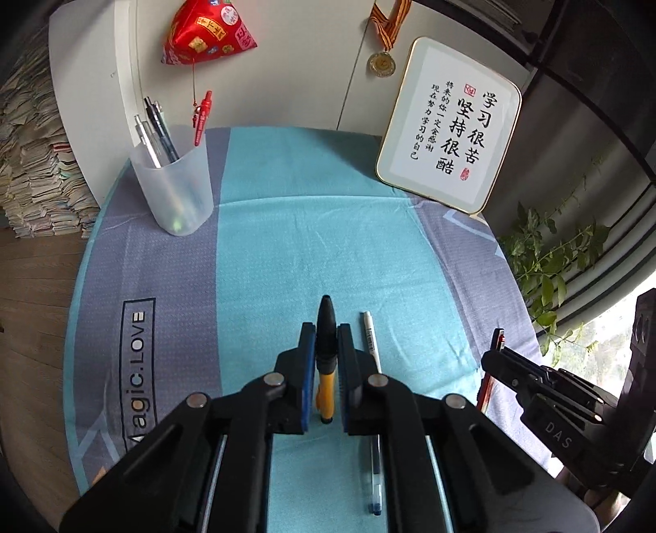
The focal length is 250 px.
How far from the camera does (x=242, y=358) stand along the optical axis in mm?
193

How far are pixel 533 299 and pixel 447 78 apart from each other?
656 mm

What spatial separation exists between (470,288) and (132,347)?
381 mm

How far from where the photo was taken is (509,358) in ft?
0.461

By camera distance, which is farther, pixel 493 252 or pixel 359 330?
pixel 493 252

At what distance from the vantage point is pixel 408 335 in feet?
0.773

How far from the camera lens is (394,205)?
32.2 centimetres

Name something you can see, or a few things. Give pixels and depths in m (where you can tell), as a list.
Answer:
- red pouch ornament (204, 32)
- translucent pen cup (174, 184): 0.184 m
- white pen (371, 340): 0.220 m
- black grip (325, 361): 0.119 m
- framed calligraphy board (449, 122): 0.287 m
- clear pen (375, 480)

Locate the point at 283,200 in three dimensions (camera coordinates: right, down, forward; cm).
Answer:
(-5.5, -8.1, 29.0)

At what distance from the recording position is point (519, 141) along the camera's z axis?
60.2cm

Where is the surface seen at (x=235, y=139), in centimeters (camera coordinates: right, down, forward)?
(-14.9, -20.2, 33.9)

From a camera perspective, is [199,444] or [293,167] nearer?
[199,444]

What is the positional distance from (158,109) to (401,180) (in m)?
0.324

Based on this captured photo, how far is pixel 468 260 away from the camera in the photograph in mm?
309

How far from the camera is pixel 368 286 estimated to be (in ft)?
0.837

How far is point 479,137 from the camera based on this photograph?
291 millimetres

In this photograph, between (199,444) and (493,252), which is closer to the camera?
(199,444)

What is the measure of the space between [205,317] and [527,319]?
1.347 feet
